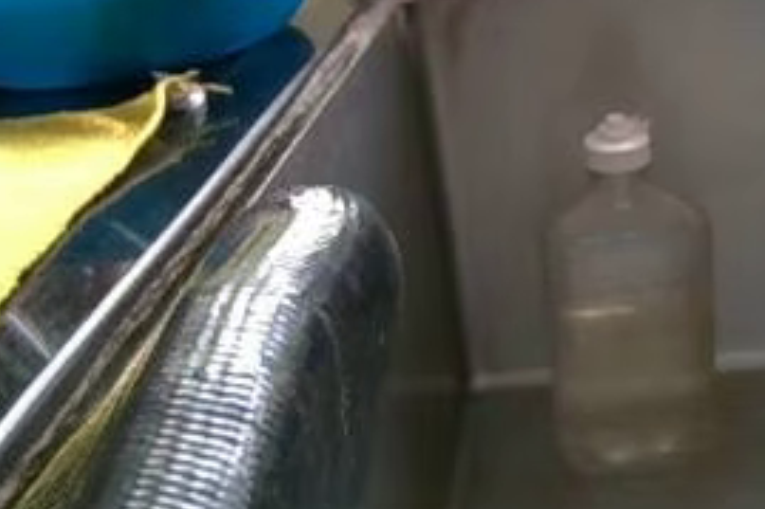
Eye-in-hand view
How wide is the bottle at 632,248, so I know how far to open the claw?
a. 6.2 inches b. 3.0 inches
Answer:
b
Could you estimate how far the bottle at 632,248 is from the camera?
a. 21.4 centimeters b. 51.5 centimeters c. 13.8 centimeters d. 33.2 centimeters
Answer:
b
